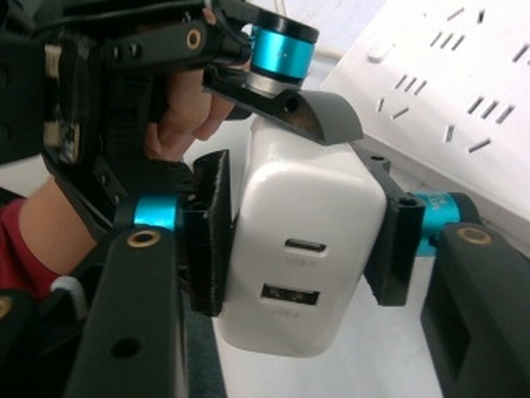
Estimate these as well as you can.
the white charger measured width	3.3 centimeters
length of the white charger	5.8 centimeters
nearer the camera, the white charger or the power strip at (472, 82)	The white charger
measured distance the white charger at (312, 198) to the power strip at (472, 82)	10.9 centimeters
